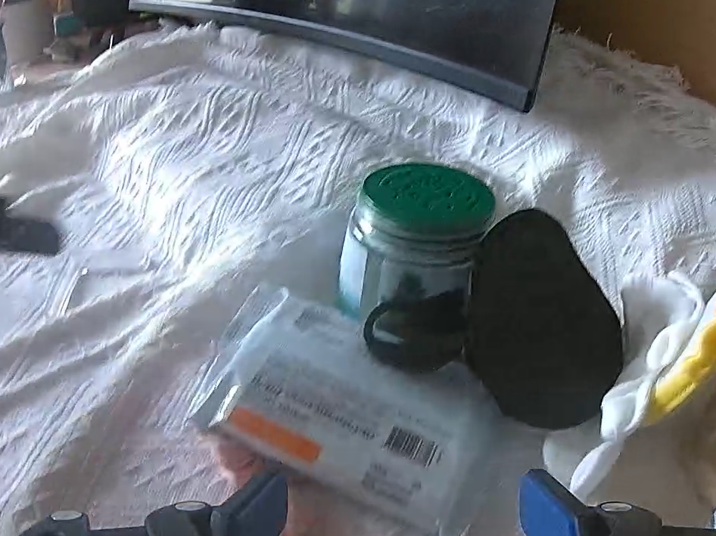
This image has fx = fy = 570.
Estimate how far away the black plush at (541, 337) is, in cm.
26.0
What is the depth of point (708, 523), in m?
0.22
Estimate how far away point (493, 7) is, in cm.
33.3
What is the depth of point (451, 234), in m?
0.24
